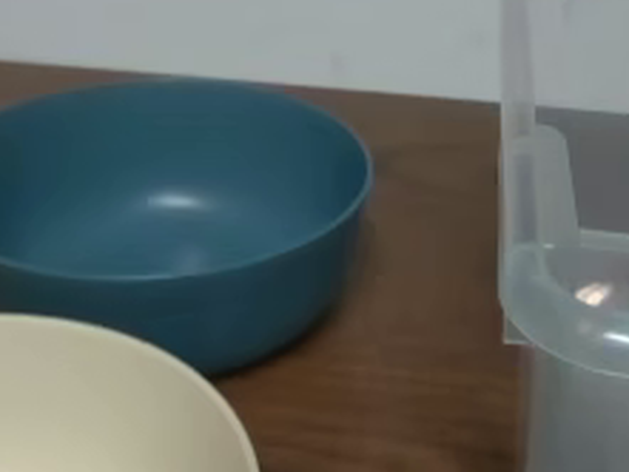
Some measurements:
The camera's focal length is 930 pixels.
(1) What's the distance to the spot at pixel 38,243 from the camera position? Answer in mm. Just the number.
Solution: 431
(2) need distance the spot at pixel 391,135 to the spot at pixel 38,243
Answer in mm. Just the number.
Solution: 210
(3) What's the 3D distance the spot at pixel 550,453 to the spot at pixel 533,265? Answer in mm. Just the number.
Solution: 47
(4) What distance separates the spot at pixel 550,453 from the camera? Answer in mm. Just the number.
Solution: 206
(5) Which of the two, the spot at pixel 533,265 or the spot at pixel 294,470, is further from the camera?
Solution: spot at pixel 294,470
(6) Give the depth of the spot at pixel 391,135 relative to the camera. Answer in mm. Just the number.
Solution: 549
